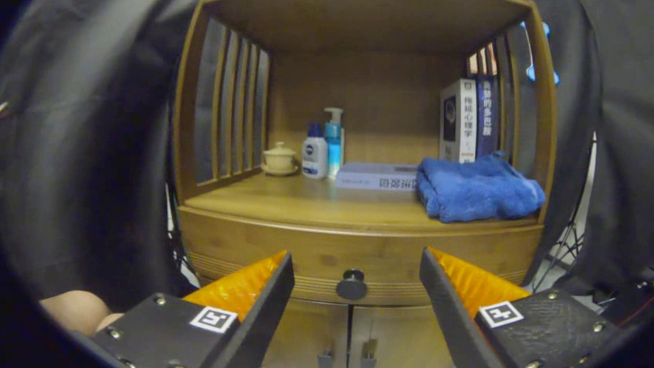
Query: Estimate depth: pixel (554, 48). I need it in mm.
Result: Roughly 487 mm
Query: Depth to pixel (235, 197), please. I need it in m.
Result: Roughly 0.410 m
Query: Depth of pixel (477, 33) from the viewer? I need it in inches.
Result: Roughly 13.9 in
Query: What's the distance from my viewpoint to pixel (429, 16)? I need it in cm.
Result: Roughly 32.9 cm
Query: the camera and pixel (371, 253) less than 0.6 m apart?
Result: Yes
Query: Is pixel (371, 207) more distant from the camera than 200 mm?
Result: Yes
